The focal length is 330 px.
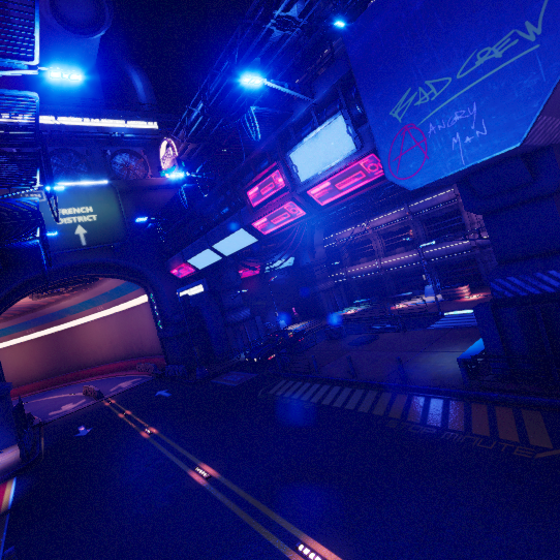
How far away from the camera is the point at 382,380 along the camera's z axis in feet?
50.4

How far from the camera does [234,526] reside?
9.14m

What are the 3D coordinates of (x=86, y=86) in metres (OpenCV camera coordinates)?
(-23.78, -23.83, 39.34)

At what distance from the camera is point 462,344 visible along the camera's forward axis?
16.9 m

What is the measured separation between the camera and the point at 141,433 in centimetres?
1846

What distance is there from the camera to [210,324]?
1197 inches

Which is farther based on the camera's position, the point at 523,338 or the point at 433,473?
the point at 523,338

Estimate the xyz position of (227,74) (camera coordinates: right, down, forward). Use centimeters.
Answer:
(-391, -1537, 2404)

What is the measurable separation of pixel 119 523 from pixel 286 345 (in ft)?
55.6

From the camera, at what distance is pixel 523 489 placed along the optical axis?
25.0 feet

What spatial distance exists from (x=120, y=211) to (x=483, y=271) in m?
32.6

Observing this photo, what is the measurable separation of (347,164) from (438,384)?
9410mm

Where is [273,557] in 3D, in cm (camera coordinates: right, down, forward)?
(-16, 627, 777)

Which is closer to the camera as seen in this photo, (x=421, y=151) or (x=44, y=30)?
(x=421, y=151)

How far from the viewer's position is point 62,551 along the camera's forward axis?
10246 millimetres

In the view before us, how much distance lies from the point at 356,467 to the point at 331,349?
1339cm

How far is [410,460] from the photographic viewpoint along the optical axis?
968cm

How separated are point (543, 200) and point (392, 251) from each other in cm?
2523

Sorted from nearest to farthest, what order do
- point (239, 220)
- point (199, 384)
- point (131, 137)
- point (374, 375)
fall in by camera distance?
1. point (374, 375)
2. point (239, 220)
3. point (199, 384)
4. point (131, 137)

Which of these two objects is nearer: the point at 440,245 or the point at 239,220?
the point at 239,220

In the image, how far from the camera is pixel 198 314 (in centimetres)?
3241

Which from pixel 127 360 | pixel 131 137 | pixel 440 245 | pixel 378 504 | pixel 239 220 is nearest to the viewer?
pixel 378 504

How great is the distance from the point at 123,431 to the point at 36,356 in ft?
134
